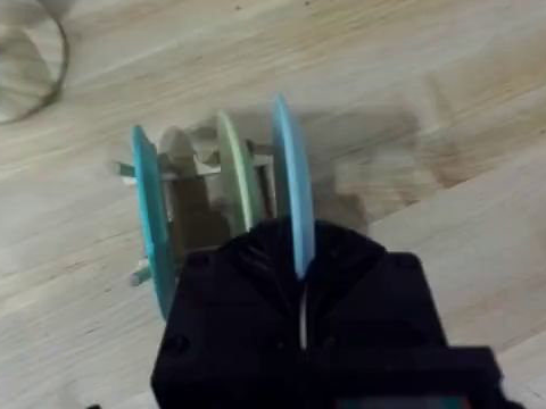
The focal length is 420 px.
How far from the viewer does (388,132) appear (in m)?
0.321

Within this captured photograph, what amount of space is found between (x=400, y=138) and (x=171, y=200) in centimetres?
18.2

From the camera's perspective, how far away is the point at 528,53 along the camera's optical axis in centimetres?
32.6

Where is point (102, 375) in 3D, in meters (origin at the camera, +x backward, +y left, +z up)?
(-0.311, 0.123, -0.124)

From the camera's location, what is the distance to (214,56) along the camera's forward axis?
0.318m

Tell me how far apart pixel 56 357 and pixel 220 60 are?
0.248 meters

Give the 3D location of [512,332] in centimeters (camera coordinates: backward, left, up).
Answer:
(-32.3, -19.1, -10.3)

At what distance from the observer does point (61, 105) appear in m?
0.314

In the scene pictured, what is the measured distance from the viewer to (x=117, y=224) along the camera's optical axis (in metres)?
0.313

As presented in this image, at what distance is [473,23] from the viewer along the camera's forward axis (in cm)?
32.5

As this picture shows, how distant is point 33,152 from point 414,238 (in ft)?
0.957

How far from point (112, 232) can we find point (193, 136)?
0.092 meters

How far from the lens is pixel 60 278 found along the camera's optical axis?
1.021ft

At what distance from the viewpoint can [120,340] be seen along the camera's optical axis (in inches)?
12.28

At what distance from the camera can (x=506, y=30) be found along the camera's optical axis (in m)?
0.326

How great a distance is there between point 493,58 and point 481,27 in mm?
27

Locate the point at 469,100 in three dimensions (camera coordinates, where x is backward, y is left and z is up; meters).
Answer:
(-0.324, -0.158, 0.084)

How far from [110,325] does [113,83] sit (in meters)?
0.178
